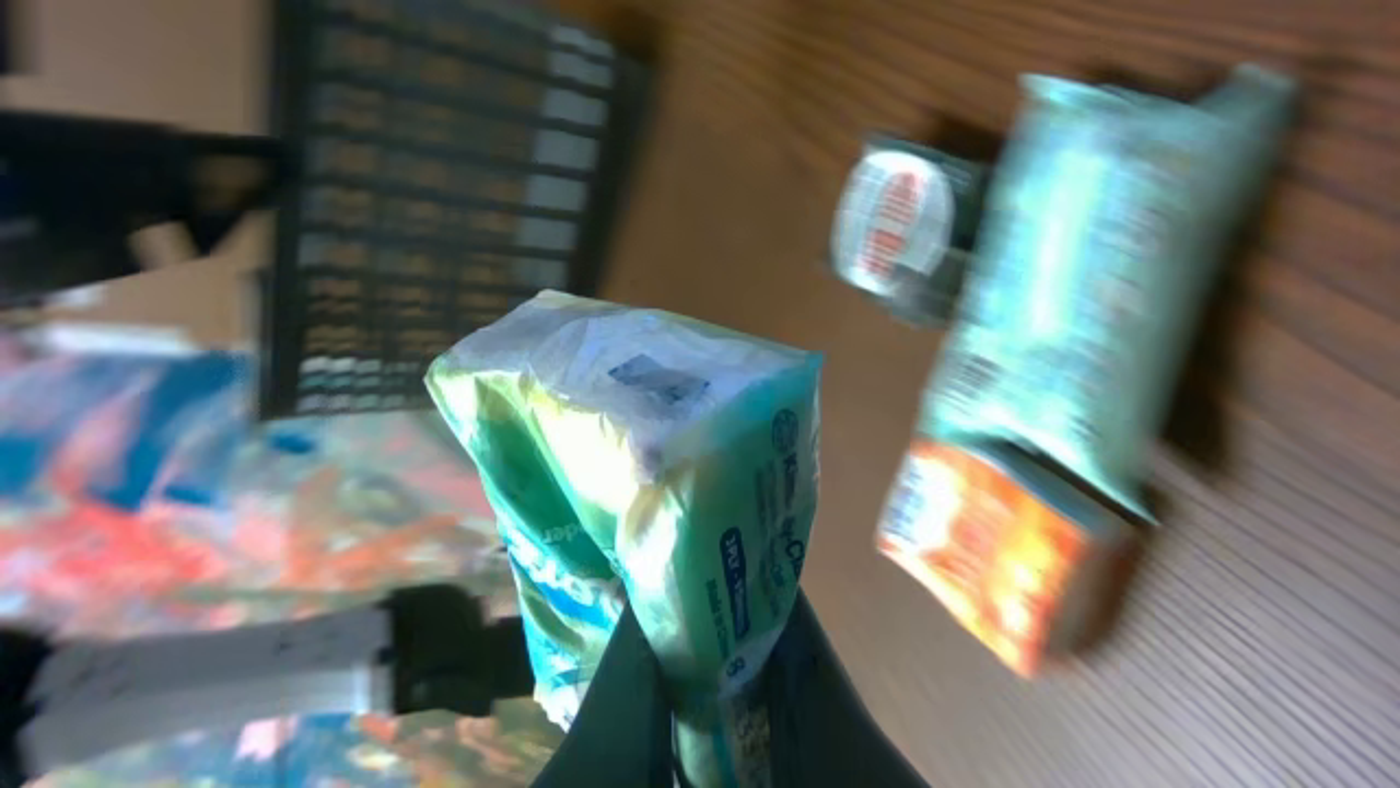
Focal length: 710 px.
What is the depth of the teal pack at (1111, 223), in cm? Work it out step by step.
Physical size: about 10.0 cm
Edge pixels: (1031, 450), (1156, 100)
Apparent size = sqrt((1156 - 1031)^2 + (450 - 100)^2) = 372 px
Depth = focal length * physical size / apparent size = 710 * 10.0 / 372 = 19.1 cm
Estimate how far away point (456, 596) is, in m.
0.56
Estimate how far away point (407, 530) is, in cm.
118.8
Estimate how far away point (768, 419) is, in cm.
7.6
